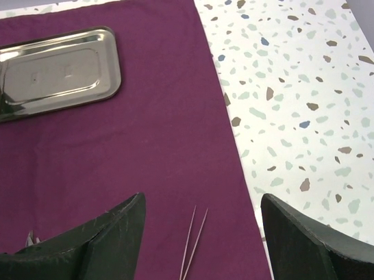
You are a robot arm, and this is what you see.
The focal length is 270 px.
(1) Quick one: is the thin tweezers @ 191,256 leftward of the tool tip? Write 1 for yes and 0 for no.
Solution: 1
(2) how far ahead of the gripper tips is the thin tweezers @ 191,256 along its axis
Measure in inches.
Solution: 2.1 in forward.
